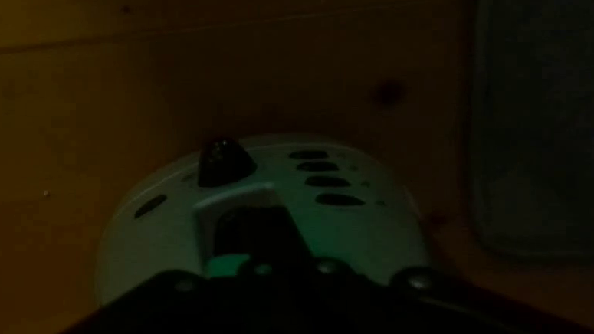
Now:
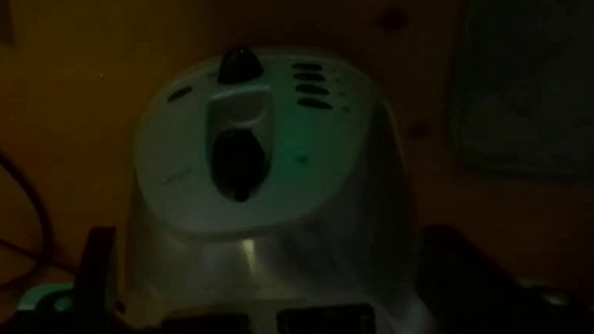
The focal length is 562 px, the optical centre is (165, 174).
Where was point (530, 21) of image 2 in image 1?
[546, 79]
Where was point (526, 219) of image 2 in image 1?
[576, 311]
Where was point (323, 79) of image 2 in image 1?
[335, 168]
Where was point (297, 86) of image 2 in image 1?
[307, 180]
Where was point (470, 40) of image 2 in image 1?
[482, 107]
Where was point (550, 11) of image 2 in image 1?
[566, 66]
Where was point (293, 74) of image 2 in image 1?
[296, 166]
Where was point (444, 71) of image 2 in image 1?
[456, 147]
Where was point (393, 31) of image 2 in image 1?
[391, 105]
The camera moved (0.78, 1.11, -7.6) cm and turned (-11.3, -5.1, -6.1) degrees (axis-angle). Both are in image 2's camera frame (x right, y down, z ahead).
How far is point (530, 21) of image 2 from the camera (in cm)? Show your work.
Same point in image 1: (546, 79)
Lens distortion: small
Without the rotation = (546, 79) rotated by (11.3, 5.1, 6.1) degrees = (661, -2)
Shift in x = 661 − 530 = 131 px
Pixels from centre = 661 − 165 = 496 px
Depth = (focal length × move right − pixels from centre × move ahead) / shift = (562 × 0.78 − 496 × (-7.6)) / 131 = (438.36 − (-3769.6)) / 131 = 4207.96 / 131 = 32.1 cm
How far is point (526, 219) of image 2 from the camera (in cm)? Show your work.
Same point in image 1: (576, 311)
Lens distortion: small
Without the rotation = (576, 311) rotated by (11.3, 5.1, 6.1) degrees = (629, 250)
Shift in x = 629 − 526 = 103 px
Pixels from centre = 629 − 165 = 464 px
Depth = (focal length × move right − pixels from centre × move ahead) / shift = (562 × 0.78 − 464 × (-7.6)) / 103 = (438.36 − (-3526.4)) / 103 = 3964.76 / 103 = 38.5 cm
